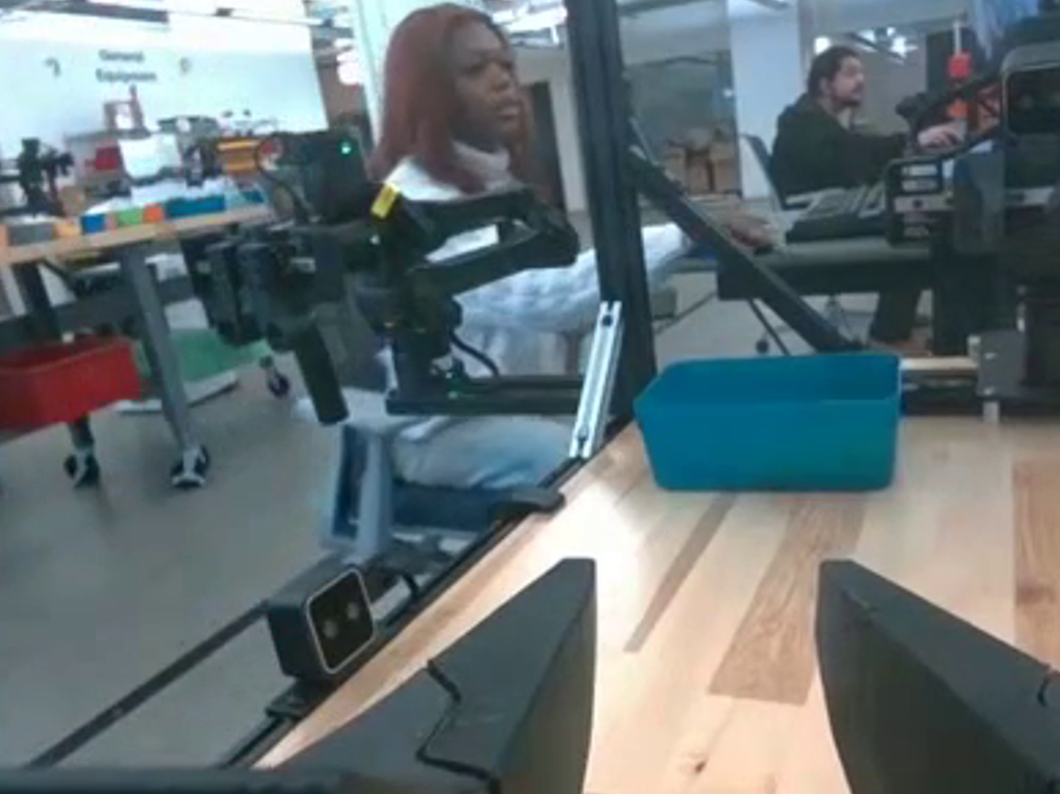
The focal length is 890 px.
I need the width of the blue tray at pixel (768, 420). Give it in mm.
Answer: about 175 millimetres
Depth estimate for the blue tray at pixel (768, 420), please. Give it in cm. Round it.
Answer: about 60 centimetres
